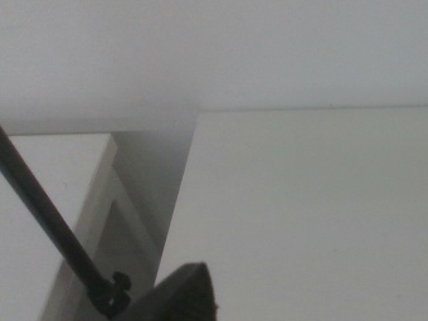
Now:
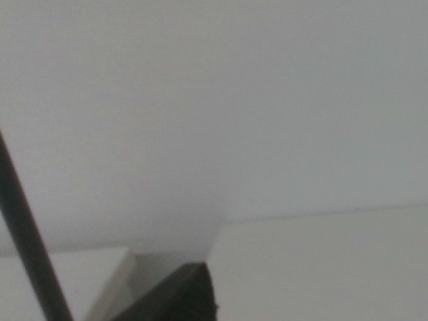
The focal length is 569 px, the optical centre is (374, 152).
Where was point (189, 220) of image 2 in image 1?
[167, 108]
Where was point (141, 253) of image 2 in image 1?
[120, 131]
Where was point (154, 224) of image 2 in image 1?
[131, 110]
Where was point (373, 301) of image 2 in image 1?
[348, 215]
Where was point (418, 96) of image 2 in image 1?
[404, 9]
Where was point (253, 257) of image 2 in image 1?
[234, 155]
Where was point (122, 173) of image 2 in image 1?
[94, 63]
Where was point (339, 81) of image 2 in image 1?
out of view
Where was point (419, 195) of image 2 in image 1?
[397, 98]
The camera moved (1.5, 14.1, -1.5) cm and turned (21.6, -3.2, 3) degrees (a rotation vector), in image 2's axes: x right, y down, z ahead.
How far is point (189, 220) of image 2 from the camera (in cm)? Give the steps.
In image 1: (167, 108)
Lens distortion: small
Corrected for the turn = (167, 108) rotated by (-21.6, 3.2, -3) degrees = (198, 337)
Shift in y = 337 - 220 = 117 px
Pixels from centre = 337 - 152 = 185 px
Depth = (focal length * move down - pixels from centre * move ahead) / shift = (569 * 14.1 - 185 * (-1.5)) / 117 = (8022.9 - (-277.5)) / 117 = 8300.4 / 117 = 70.9 cm
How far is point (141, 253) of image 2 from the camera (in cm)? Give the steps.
In image 1: (120, 131)
Lens distortion: small
Corrected for the turn = (120, 131) rotated by (-21.6, 3.2, -3) degrees = (148, 365)
Shift in y = 365 - 253 = 112 px
Pixels from centre = 365 - 152 = 213 px
Depth = (focal length * move down - pixels from centre * move ahead) / shift = (569 * 14.1 - 213 * (-1.5)) / 112 = (8022.9 - (-319.5)) / 112 = 8342.4 / 112 = 74.5 cm
